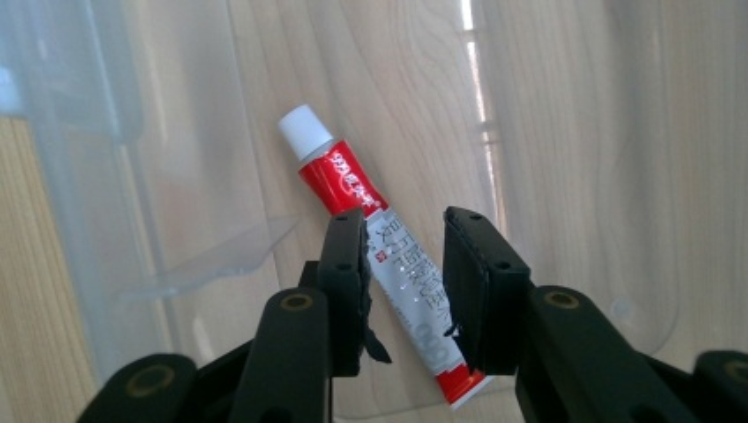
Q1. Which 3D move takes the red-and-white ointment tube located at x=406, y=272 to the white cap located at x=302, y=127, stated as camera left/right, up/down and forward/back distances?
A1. Left by 0.037 m, up by 0.052 m, back by 0.008 m.

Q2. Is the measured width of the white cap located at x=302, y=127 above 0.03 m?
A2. No.

